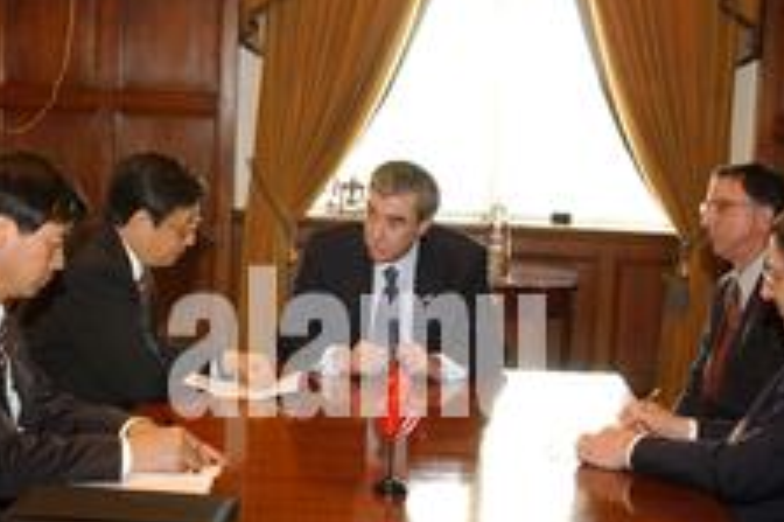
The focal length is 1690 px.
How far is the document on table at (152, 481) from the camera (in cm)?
309.7
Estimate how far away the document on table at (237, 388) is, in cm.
424.6
